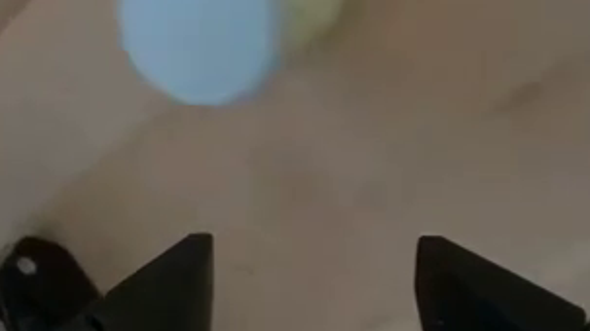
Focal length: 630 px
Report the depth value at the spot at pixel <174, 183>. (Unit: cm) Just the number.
19.0
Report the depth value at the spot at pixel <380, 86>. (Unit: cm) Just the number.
16.2
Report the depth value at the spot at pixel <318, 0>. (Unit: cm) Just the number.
14.3
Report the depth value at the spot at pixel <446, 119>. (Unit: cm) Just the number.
16.1
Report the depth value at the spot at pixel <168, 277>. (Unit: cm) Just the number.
8.5
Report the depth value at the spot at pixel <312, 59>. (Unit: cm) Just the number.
16.4
